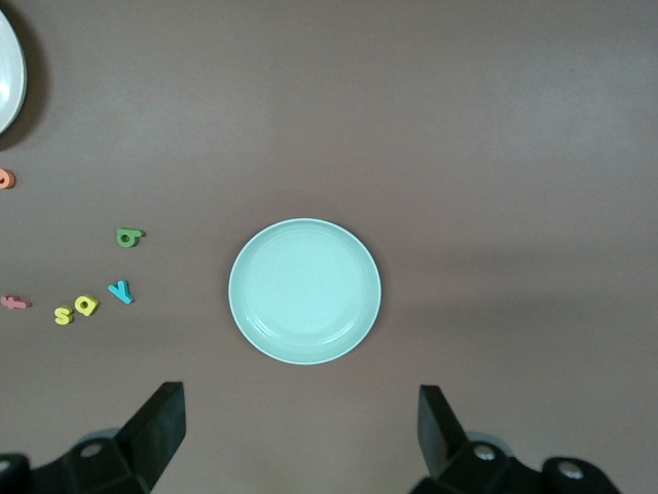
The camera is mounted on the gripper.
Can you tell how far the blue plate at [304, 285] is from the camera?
around 53.7 centimeters
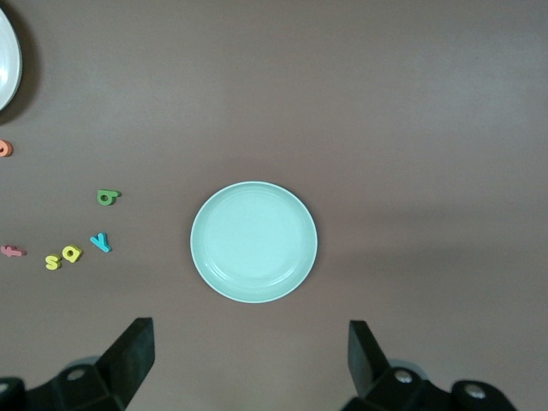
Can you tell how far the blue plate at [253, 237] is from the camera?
around 53.7 centimeters
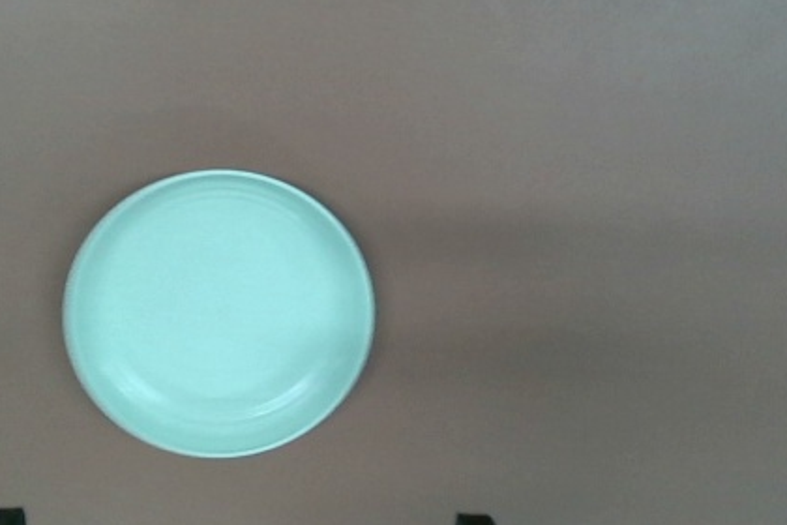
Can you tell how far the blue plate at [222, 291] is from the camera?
around 48.7 centimeters
